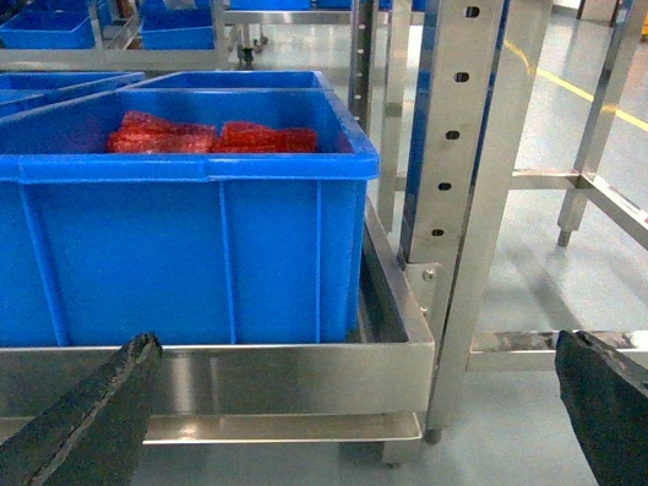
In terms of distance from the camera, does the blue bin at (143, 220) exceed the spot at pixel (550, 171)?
no
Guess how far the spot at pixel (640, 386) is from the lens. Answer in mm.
85 millimetres
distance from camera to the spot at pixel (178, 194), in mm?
332 millimetres
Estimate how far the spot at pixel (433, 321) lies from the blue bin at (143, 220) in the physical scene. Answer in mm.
340 millimetres
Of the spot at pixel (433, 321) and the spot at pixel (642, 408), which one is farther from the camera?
the spot at pixel (433, 321)
